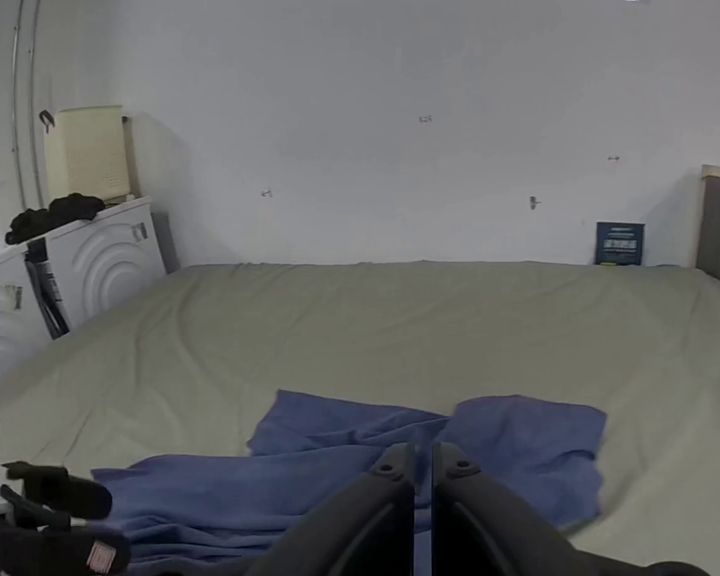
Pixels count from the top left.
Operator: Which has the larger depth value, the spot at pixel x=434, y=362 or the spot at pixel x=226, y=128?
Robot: the spot at pixel x=226, y=128
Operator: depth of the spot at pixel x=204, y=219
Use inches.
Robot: ~60.0 inches
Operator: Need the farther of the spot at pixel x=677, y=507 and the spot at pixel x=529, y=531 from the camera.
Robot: the spot at pixel x=677, y=507
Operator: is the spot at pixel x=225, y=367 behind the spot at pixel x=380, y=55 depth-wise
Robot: nope
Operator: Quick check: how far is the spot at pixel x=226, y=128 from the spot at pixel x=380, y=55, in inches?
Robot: ~27.0 inches
